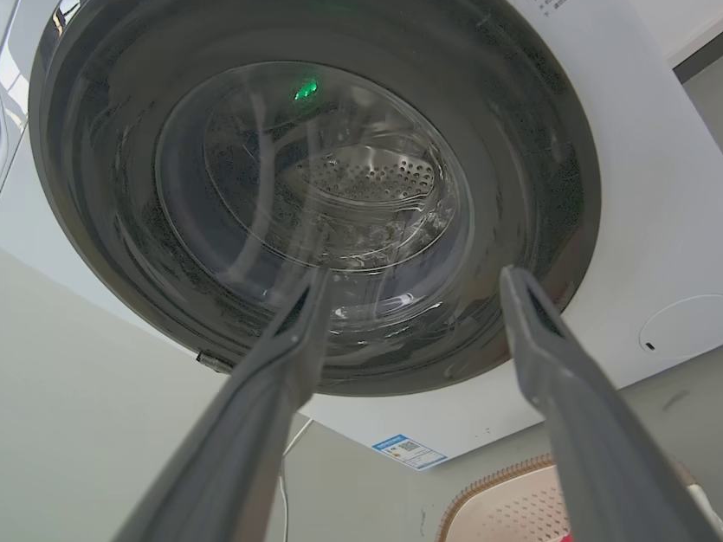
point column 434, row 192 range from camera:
42 cm
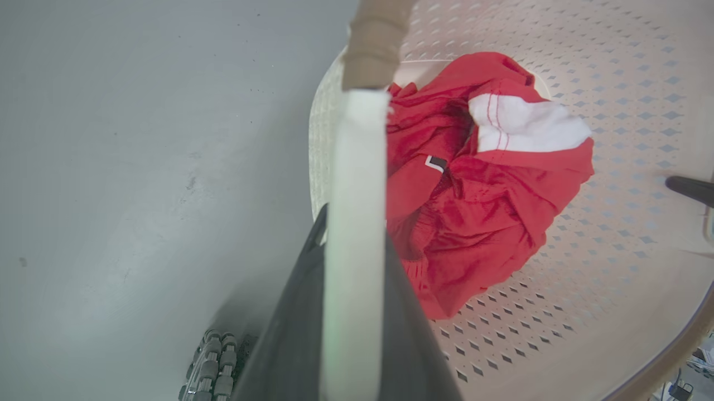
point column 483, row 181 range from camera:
19 cm
